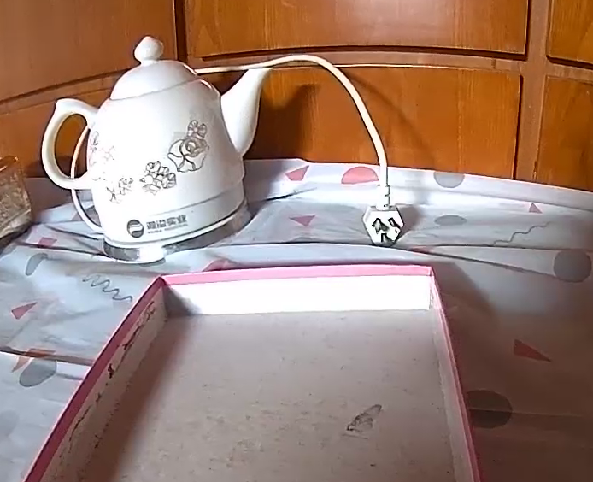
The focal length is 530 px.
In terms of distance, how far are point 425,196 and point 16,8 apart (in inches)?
24.76

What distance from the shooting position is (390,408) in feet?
0.816

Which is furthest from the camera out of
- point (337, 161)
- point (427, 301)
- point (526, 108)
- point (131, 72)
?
point (337, 161)

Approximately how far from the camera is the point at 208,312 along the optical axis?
355 millimetres

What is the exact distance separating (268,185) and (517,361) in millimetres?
350

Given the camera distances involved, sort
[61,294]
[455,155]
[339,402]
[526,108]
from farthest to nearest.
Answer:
1. [455,155]
2. [526,108]
3. [61,294]
4. [339,402]

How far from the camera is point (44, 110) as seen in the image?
682 millimetres

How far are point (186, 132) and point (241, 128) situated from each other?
5.8 centimetres

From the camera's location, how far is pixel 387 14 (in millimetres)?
501

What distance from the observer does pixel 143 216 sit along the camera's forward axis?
0.459 m

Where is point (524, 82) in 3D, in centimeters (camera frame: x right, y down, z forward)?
(22.1, -17.3, 48.7)

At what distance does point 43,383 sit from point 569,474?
0.315 m

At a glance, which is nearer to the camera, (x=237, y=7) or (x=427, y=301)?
(x=427, y=301)

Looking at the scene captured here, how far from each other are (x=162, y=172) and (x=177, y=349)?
181mm

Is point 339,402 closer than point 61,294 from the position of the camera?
Yes

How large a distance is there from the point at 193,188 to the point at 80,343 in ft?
0.560

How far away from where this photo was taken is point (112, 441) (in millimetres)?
248

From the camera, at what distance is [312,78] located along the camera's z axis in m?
0.552

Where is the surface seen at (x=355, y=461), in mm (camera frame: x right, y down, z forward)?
(25, 98, 220)

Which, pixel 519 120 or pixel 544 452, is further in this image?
pixel 519 120

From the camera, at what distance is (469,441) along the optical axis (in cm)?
18.5

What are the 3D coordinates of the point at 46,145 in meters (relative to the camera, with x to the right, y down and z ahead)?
(-0.251, -0.106, 0.481)

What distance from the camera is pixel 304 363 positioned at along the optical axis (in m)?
0.293
